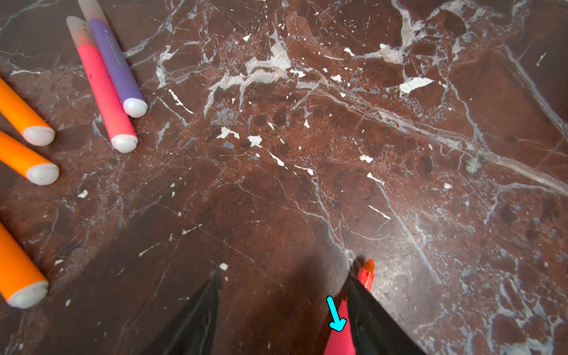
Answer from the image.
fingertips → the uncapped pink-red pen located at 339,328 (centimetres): 4.5
